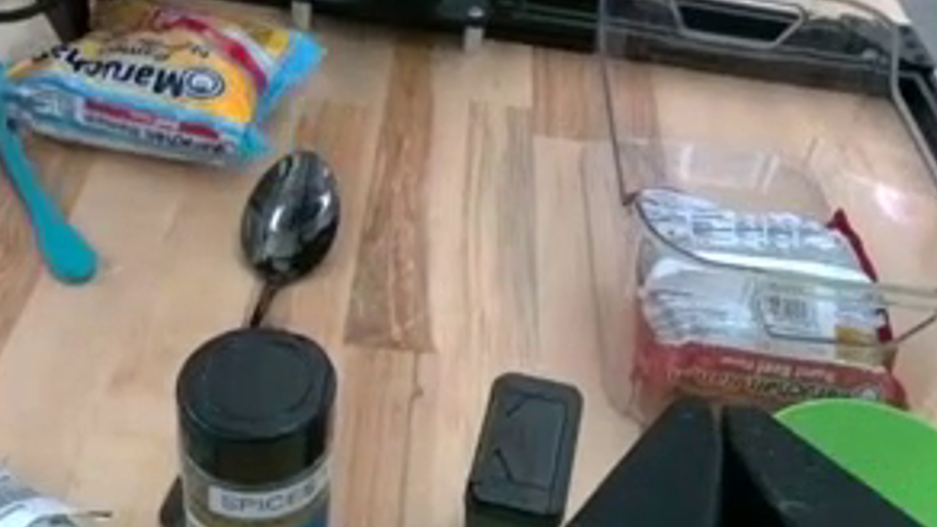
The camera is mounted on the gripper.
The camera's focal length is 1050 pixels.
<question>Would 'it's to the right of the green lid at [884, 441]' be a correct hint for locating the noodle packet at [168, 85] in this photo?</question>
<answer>no</answer>
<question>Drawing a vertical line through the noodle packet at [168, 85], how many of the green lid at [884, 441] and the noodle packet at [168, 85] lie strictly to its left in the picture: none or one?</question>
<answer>none</answer>
